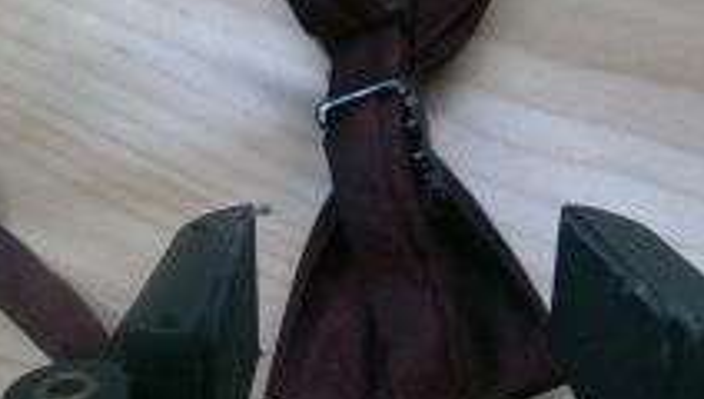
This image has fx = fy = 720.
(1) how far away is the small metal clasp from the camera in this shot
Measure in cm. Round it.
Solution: 12
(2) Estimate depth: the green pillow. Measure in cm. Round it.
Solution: not visible
